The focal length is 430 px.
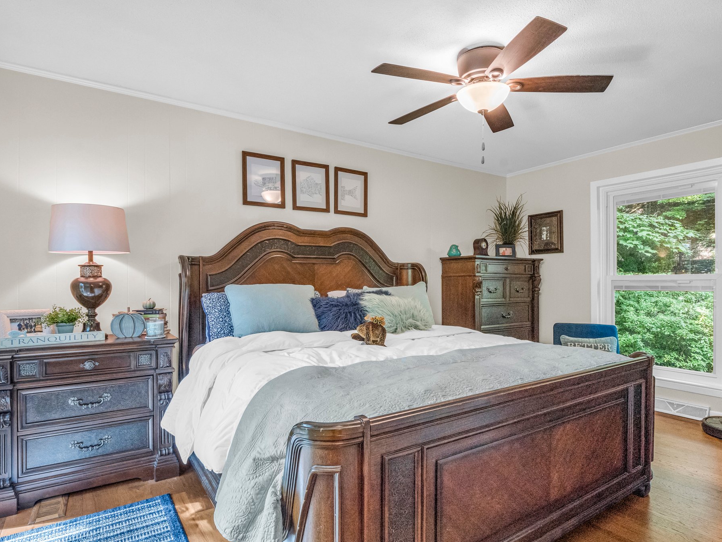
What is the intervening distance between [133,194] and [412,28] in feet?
6.78

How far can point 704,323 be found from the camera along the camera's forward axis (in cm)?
354

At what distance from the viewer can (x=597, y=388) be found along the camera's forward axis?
1854mm

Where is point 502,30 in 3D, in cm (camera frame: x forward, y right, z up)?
(212, 71, 119)

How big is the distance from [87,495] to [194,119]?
249cm

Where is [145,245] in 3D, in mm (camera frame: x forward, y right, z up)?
(2954, -1465, 173)

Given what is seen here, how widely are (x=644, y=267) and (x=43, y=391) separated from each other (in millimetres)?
4692

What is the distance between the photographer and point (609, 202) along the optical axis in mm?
4166

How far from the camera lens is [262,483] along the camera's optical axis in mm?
1257

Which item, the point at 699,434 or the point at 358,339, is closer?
the point at 358,339

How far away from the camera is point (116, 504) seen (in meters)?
2.23

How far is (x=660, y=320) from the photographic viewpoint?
385 cm

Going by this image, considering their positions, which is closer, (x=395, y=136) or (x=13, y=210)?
(x=13, y=210)

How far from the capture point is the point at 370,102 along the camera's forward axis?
3.05m

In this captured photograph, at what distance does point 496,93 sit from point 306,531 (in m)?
2.05

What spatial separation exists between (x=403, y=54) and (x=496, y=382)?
182 centimetres

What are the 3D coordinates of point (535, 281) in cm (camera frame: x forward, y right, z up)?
(459, 191, -12)

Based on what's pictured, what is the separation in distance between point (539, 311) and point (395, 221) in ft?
6.51

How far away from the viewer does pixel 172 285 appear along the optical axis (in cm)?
303

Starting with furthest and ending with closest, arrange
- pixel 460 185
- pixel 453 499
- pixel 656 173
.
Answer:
pixel 460 185 → pixel 656 173 → pixel 453 499

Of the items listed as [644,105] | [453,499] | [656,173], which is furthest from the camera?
[656,173]

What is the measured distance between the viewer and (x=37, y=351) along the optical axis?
88.0 inches

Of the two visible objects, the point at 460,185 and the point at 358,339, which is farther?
the point at 460,185
